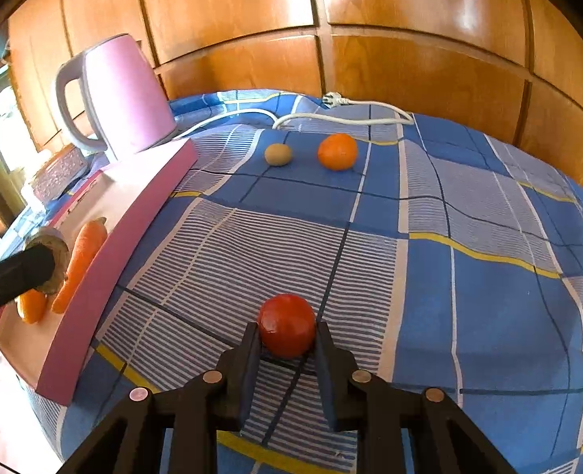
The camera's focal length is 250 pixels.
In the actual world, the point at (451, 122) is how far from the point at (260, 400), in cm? 45.3
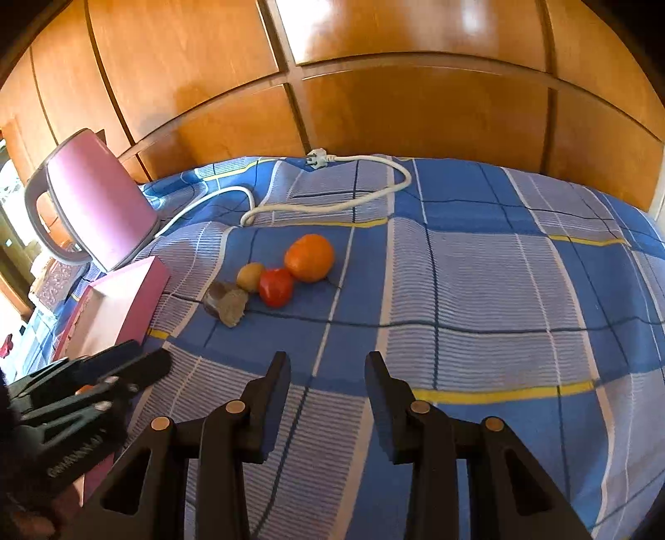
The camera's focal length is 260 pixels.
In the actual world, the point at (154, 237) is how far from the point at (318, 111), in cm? 32.2
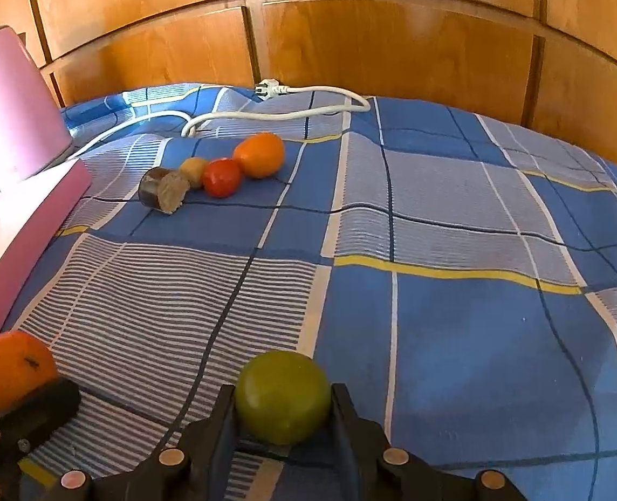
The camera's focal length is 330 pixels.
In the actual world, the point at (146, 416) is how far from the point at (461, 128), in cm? 38.5
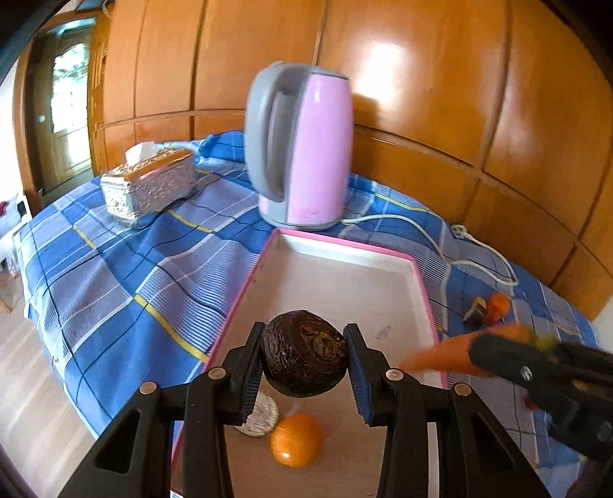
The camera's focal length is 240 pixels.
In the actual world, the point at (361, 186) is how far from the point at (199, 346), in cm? 43.5
